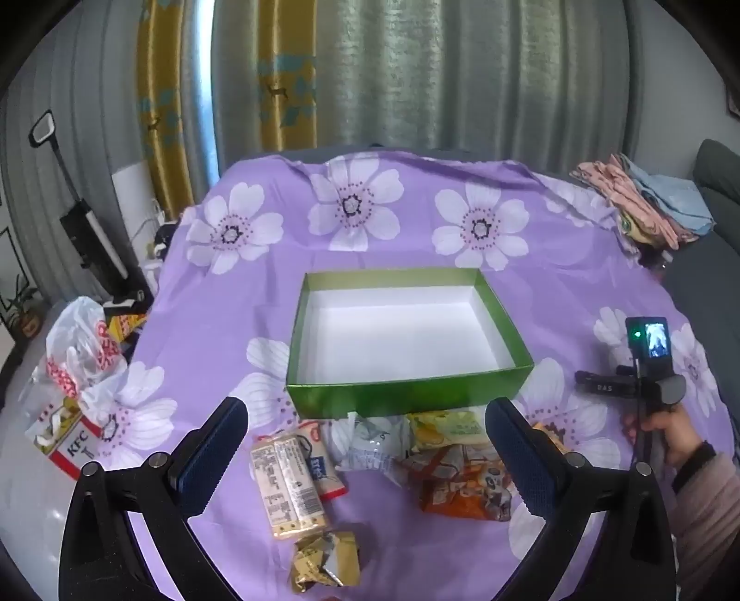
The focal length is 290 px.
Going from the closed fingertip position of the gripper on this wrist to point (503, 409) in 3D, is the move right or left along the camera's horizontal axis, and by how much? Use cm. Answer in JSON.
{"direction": "right", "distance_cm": 5.0}

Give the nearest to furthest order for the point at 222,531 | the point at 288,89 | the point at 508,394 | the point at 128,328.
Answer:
the point at 222,531 < the point at 508,394 < the point at 288,89 < the point at 128,328

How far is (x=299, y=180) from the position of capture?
563mm

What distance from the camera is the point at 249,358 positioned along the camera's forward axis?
0.357 meters

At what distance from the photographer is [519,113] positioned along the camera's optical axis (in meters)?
0.787

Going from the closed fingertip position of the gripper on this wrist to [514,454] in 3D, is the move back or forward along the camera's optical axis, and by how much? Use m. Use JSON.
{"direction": "back", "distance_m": 0.053}

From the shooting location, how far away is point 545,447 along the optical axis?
0.067 metres

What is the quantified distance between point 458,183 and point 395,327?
383mm

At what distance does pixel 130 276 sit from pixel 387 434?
4.708 ft

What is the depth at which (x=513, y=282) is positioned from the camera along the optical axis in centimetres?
50.0

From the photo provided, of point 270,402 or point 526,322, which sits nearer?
point 270,402

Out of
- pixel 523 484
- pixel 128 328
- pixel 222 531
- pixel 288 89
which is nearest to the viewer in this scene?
pixel 523 484

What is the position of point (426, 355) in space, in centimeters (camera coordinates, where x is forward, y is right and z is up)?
(38.1, 8.1, -5.4)

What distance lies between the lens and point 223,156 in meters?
0.826

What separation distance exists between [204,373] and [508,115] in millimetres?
1215

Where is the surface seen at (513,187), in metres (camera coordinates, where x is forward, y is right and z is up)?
(0.553, 0.341, 0.298)

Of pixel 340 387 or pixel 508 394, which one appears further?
pixel 508 394

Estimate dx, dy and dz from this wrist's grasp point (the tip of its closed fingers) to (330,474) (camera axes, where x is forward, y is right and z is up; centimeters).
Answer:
(11.5, -3.5, -12.0)

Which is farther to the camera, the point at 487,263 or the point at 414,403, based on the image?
the point at 487,263

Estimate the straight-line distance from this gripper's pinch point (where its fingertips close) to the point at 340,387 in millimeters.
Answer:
140

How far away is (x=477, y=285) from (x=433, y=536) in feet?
1.162

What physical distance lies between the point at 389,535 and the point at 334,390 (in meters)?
0.153

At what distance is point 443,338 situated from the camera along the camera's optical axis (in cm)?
40.5

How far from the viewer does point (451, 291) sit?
17.46 inches

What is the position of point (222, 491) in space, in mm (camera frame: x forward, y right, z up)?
(228, -151, -183)

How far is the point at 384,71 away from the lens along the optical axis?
71.3 cm

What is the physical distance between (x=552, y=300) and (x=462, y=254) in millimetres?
221
